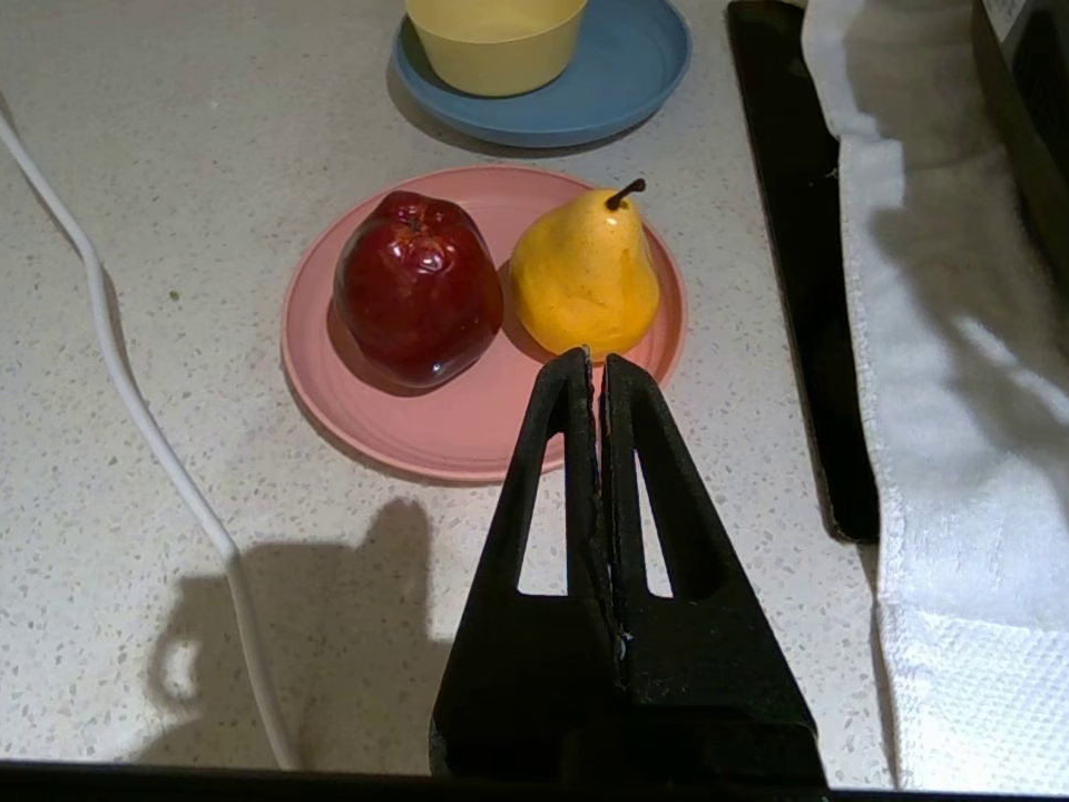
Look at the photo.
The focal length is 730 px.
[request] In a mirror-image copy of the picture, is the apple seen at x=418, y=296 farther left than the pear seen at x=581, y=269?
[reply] No.
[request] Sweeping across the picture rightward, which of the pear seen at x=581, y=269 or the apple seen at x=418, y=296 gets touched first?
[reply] The apple.
